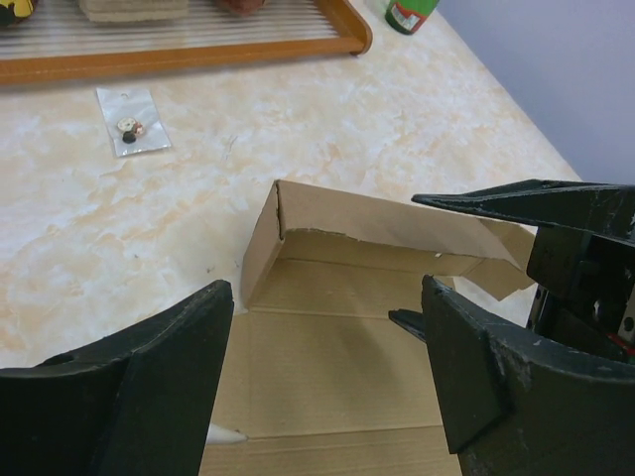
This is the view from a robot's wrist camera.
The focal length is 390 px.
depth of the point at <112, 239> I'd estimate 0.289m.
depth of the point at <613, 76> I'd estimate 0.606m.
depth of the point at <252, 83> I'd estimate 0.430m.
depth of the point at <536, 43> I'd estimate 0.672m.
